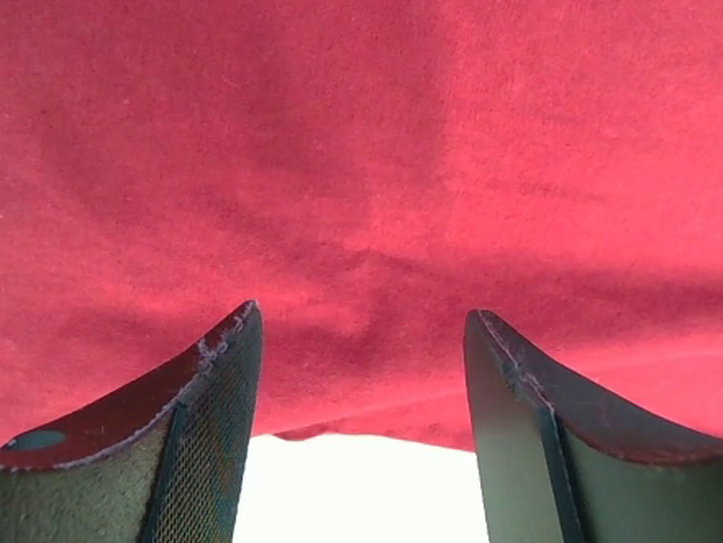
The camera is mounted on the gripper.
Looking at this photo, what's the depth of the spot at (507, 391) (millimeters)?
I'd estimate 101 mm.
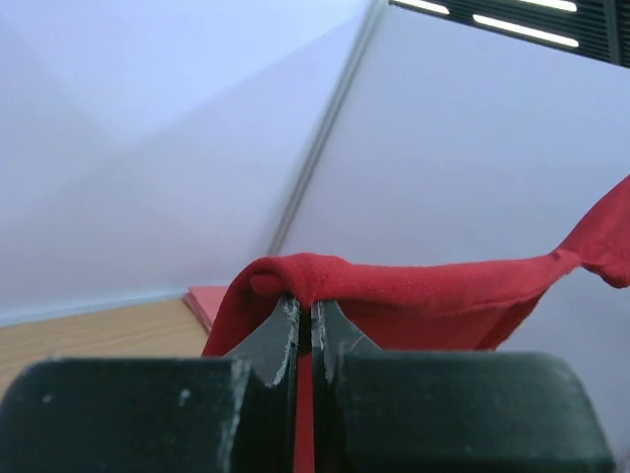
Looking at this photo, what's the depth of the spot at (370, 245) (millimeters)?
I'd estimate 1119 mm.
